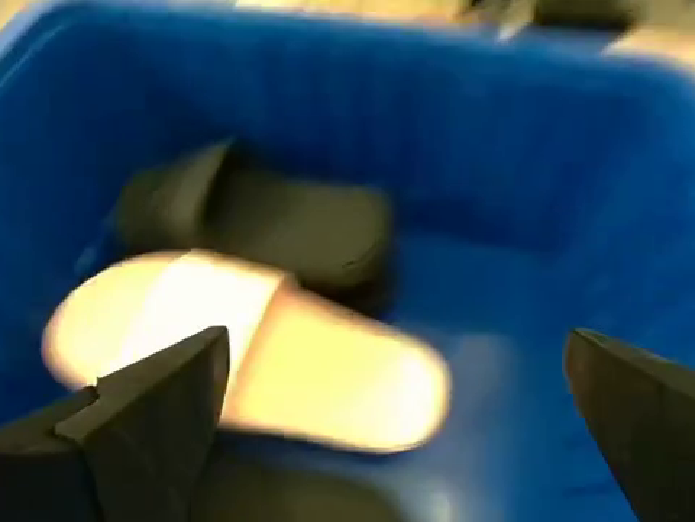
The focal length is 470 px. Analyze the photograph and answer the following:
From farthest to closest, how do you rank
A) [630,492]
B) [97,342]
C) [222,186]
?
[222,186], [97,342], [630,492]

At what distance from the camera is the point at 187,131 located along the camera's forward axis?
39.6 centimetres

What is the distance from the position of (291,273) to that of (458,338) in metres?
0.156

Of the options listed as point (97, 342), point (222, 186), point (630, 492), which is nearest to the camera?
point (630, 492)

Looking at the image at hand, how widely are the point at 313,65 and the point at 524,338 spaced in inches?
10.40

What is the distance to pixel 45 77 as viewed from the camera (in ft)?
1.038

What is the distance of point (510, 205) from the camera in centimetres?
37.2

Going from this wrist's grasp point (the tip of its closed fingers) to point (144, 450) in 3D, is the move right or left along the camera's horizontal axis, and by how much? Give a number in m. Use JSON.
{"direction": "left", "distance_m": 0.044}

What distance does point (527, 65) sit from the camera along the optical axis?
27.3 cm

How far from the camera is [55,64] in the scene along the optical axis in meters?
0.320

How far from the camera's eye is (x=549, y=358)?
36.9 cm

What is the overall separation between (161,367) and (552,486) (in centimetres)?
32.8

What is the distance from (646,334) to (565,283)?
12.4 cm

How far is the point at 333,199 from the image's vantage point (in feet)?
1.116

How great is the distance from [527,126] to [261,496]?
314 mm

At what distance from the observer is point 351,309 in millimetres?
354

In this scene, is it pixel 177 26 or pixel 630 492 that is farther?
pixel 177 26

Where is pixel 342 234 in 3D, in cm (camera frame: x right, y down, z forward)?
(-0.3, -1.8, 32.2)

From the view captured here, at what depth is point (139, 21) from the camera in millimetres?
319

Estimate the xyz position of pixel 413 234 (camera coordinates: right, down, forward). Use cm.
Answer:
(6.1, -2.5, 43.1)

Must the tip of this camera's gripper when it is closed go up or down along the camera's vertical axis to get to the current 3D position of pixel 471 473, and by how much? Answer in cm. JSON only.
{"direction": "down", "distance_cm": 13.3}

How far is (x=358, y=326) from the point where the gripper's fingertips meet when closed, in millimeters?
211

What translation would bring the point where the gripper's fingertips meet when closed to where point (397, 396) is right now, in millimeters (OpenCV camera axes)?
(20, 68, 194)

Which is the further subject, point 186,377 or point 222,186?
point 222,186

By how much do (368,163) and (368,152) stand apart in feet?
0.036

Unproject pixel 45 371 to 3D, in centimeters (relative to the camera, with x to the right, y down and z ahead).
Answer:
(-22.6, 8.3, 35.3)

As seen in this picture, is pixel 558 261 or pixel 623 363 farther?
pixel 558 261
